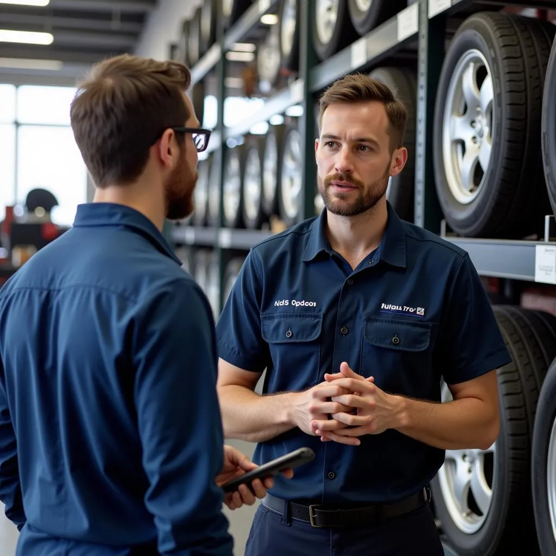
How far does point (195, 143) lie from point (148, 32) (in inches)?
486

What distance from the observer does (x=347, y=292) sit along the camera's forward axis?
1.80 meters

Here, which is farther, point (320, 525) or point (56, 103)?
point (56, 103)

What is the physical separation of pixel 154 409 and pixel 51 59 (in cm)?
1473

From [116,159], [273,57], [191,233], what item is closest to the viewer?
[116,159]

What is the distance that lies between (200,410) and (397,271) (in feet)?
2.56

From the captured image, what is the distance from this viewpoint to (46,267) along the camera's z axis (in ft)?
4.01

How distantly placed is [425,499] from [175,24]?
9699 millimetres

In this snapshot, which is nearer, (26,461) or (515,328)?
(26,461)

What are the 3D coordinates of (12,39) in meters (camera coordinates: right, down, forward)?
(-4.45, -3.99, 13.01)

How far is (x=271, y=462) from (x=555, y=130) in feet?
4.01

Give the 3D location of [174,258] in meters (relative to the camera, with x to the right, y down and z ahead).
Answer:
(-0.17, -0.03, 1.27)

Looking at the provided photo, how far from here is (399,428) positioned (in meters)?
1.63

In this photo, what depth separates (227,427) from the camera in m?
1.84

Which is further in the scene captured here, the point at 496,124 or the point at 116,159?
the point at 496,124

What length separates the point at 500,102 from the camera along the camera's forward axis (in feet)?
7.46

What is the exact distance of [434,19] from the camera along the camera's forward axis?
105 inches

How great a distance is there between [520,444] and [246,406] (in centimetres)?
96

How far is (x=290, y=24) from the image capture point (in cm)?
465

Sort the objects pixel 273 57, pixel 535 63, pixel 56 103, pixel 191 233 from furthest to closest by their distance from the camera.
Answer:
1. pixel 56 103
2. pixel 191 233
3. pixel 273 57
4. pixel 535 63

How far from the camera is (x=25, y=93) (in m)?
16.4

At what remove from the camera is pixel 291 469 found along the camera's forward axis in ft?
4.58

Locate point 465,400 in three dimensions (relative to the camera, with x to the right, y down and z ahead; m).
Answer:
(0.42, 0.28, 1.75)
